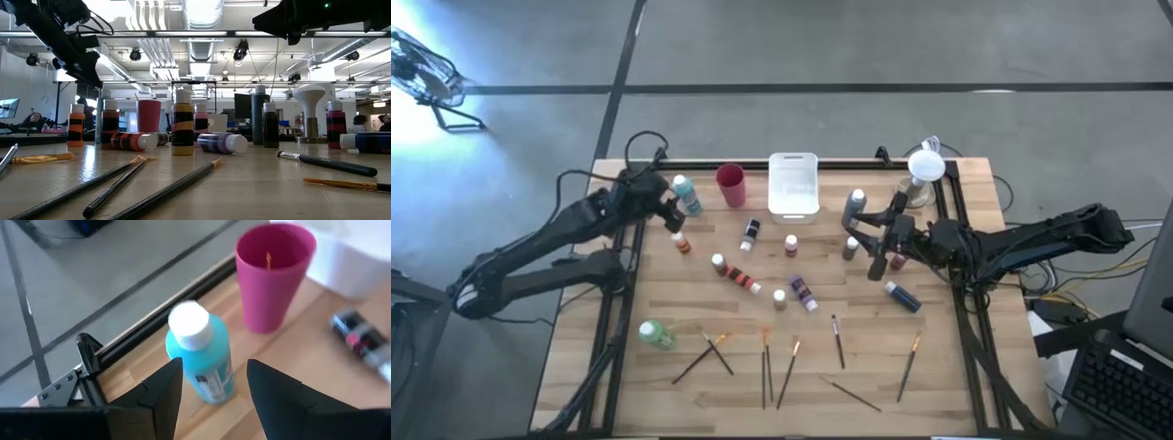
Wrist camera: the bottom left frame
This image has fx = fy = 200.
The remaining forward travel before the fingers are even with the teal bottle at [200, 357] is 31 millimeters.
